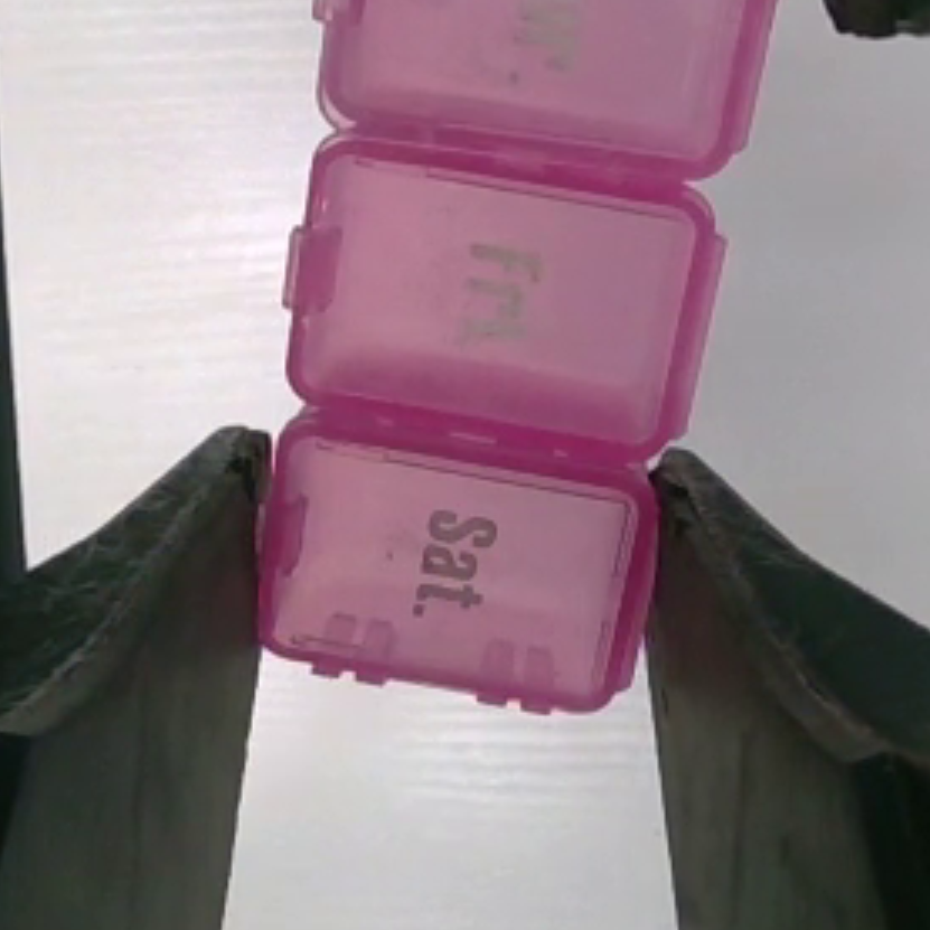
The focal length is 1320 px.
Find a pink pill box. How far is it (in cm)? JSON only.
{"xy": [545, 8], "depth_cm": 11.9}
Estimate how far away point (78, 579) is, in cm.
9.9
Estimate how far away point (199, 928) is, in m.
0.111
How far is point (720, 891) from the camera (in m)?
0.096
